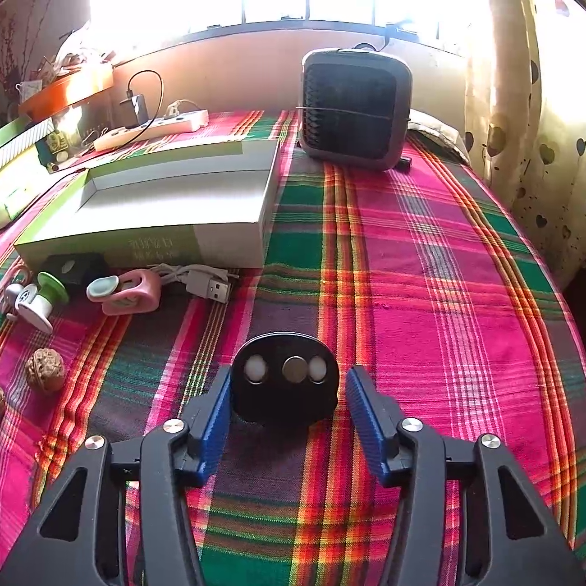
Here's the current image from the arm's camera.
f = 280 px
Q1. Planning a pinch grasp: is the black oval remote seen at (285, 375) narrower than the 0.075 m finger gap? (yes/no)
A1. yes

